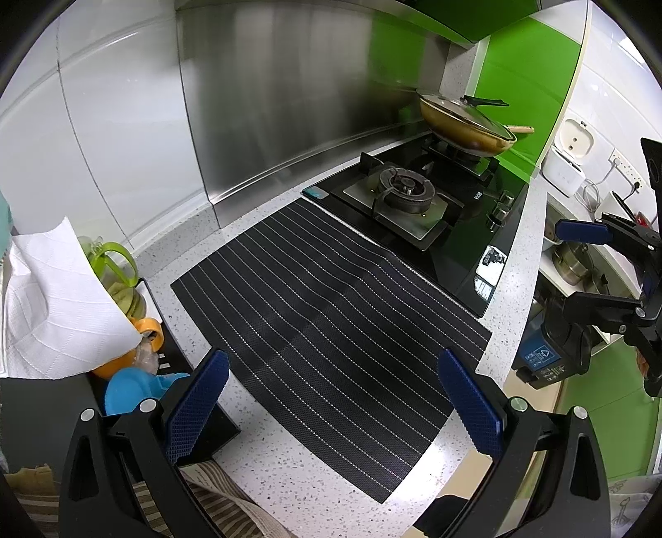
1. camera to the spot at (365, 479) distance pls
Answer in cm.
22.9 cm
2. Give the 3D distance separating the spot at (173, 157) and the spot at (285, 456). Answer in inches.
16.6 in
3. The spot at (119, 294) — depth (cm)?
28.2 cm
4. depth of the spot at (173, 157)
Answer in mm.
283 mm
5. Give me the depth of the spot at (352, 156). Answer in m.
0.595 m
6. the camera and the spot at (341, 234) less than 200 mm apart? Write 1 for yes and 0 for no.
0
